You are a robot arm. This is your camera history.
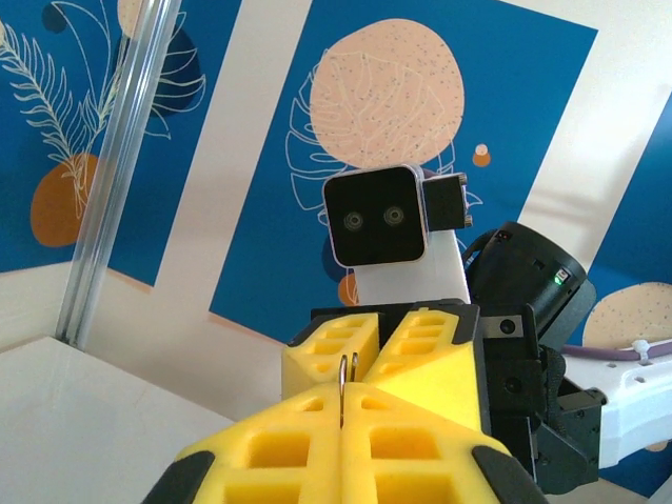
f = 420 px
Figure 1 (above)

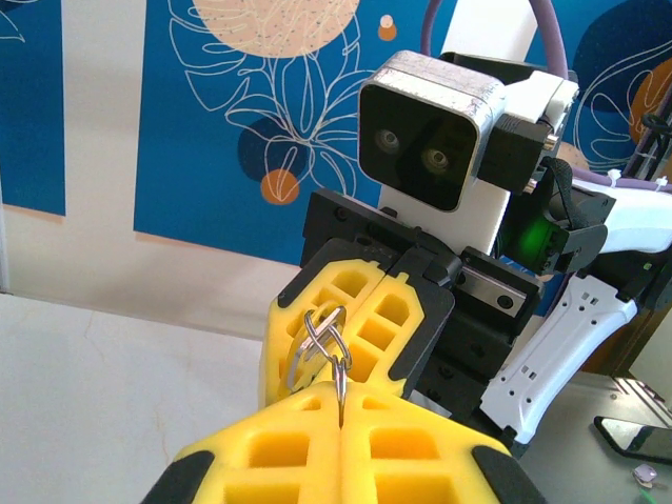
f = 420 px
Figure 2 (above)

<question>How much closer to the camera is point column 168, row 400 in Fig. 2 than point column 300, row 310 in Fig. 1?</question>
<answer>0.130m</answer>
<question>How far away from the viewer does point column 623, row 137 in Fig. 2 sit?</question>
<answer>0.655m</answer>
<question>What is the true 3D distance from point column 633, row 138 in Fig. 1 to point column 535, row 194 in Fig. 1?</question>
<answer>0.152m</answer>
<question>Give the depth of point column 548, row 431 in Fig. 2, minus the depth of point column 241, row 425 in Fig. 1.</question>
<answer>0.612m</answer>
